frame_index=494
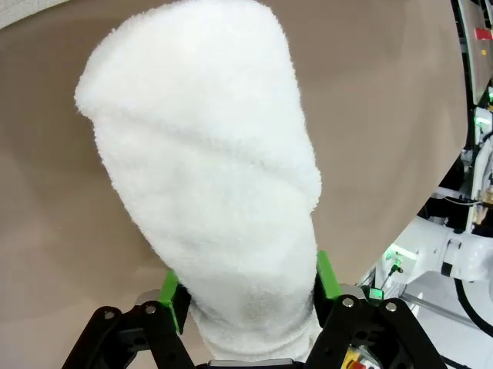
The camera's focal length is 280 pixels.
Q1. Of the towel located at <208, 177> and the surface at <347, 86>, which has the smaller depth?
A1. the towel located at <208, 177>

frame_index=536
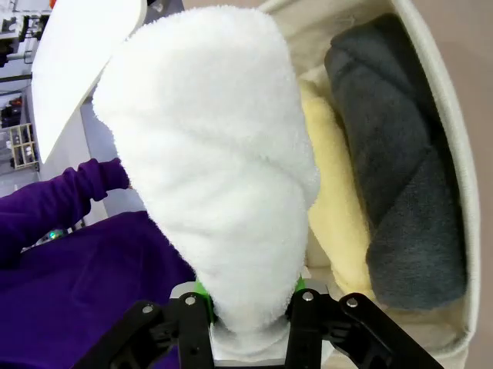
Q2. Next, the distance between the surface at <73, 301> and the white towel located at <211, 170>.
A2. 15.9 in

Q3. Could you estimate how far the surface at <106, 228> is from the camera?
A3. 18.4 in

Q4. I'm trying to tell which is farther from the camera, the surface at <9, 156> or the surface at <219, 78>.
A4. the surface at <9, 156>

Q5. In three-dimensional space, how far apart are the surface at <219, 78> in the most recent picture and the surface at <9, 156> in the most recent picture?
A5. 196.6 in

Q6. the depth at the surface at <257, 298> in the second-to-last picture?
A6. 4.2 in

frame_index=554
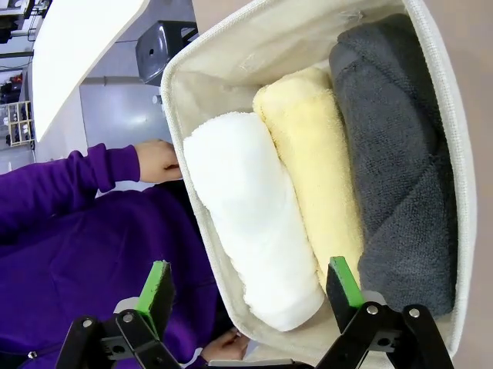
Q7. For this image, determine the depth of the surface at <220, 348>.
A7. 19.3 in

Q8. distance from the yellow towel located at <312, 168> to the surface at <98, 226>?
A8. 14.7 in

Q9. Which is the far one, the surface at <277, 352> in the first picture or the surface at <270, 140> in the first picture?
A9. the surface at <277, 352> in the first picture

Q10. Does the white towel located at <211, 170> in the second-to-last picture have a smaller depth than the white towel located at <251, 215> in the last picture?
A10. yes

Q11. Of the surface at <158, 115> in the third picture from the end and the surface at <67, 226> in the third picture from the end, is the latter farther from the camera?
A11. yes

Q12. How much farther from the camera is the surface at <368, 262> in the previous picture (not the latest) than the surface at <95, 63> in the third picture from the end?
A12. 4.5 in

